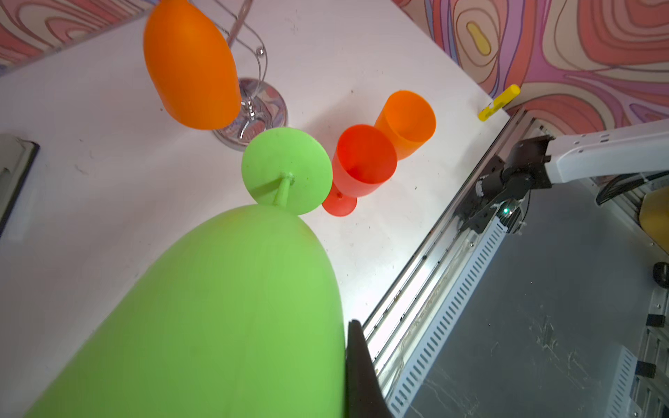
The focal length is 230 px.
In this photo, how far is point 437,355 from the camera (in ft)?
1.362

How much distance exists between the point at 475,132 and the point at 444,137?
9.5 centimetres

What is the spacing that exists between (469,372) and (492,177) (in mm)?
354

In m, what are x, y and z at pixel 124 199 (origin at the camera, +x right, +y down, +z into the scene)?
(-0.343, -0.009, 0.377)

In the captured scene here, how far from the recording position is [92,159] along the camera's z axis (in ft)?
1.256

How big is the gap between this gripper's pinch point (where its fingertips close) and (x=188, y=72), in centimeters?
23.4

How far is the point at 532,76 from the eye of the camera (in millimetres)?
595

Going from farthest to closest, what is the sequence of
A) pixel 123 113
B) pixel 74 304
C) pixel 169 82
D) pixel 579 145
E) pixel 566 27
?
pixel 566 27, pixel 123 113, pixel 579 145, pixel 74 304, pixel 169 82

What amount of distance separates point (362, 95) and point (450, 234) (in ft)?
1.150

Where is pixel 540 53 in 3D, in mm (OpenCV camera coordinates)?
(486, -339, 557)

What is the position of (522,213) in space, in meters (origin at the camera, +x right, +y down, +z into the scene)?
(0.433, 0.018, 0.543)

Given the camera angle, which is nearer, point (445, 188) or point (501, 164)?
point (445, 188)

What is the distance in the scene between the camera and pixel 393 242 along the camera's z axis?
1.506 feet

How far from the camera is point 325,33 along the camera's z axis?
571 millimetres

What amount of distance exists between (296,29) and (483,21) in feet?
1.573

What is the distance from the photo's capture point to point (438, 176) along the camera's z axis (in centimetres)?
52.5

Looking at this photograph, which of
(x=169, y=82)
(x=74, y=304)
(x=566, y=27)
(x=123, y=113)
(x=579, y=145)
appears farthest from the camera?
(x=566, y=27)

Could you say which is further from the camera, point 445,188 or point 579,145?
point 445,188

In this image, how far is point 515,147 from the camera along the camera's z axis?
0.441m

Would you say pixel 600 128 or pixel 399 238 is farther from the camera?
pixel 600 128

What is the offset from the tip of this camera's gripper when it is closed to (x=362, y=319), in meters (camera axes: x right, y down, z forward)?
(0.045, 0.134, 0.312)

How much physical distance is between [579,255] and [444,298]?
37.7cm

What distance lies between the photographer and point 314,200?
6.34 inches

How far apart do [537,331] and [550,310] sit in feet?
0.187

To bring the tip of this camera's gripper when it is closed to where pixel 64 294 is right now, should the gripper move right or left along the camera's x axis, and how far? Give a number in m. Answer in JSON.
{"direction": "left", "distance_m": 0.383}

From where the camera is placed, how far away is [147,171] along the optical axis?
0.395 m

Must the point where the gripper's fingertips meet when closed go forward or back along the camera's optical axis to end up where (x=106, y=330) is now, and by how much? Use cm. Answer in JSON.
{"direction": "back", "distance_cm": 3.9}
